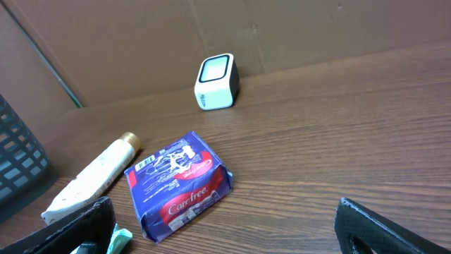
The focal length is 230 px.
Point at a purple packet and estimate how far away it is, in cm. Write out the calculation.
Position in the image: (180, 180)
Edge pixels: (135, 211), (215, 155)
Apparent size = √((215 − 135)² + (211 − 155)²) = 98 px
True size ≈ 12.2 cm
Depth = focal length × true size ÷ apparent size = 230 × 12.2 ÷ 98 = 28.6 cm
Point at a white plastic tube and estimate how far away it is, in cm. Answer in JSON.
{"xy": [87, 187], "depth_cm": 38.3}
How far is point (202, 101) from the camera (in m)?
0.546
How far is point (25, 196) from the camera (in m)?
0.498
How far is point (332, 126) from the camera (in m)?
0.367
